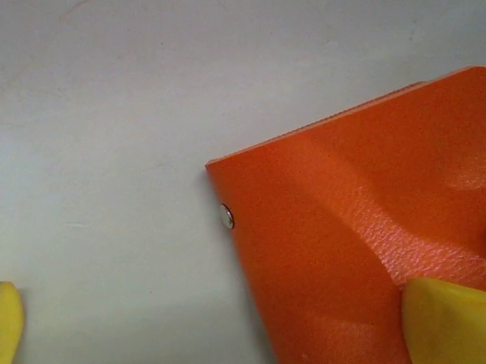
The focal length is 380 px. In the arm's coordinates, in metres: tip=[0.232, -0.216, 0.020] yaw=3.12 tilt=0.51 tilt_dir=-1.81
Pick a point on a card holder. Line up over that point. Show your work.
Card holder: at (355, 228)
Spot straight below the gripper: (205, 292)
Error right in the picture ≈ 0.035 m
Error up in the picture ≈ 0.018 m
Picture right, in the arm's axes = (cos(yaw), sin(yaw)) = (cos(3.12), sin(3.12)) = (-1.000, 0.022)
Picture up, in the arm's axes = (-sin(yaw), cos(yaw)) = (-0.022, -1.000)
Move = error right × picture right + error up × picture up = 0.035 × (-1.000, 0.022) + 0.018 × (-0.022, -1.000) = (-0.035, -0.017) m
Goal = tip + move = (0.232, -0.216) + (-0.035, -0.017) = (0.197, -0.233) m
Distance to move = √((-0.035)² + (-0.017)²) = 0.039 m
Already lined up (within 0.02 m)? 0.039 ≥ 0.02, so no
